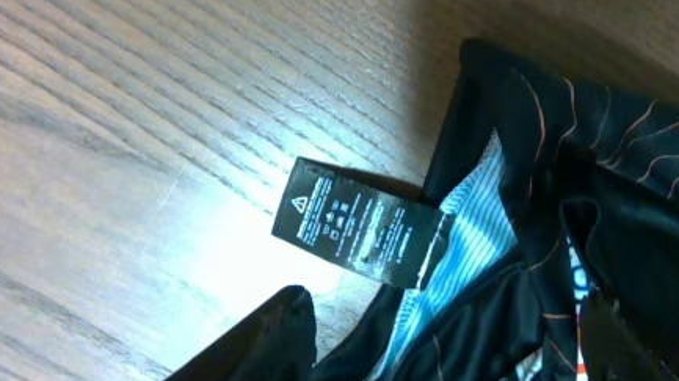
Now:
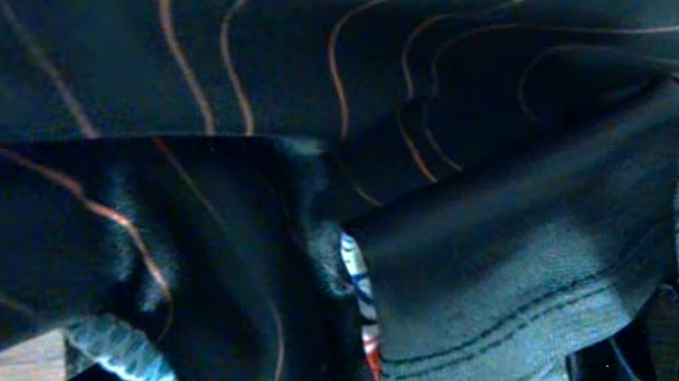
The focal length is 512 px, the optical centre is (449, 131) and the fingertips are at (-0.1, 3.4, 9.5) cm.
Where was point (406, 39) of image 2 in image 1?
[678, 177]
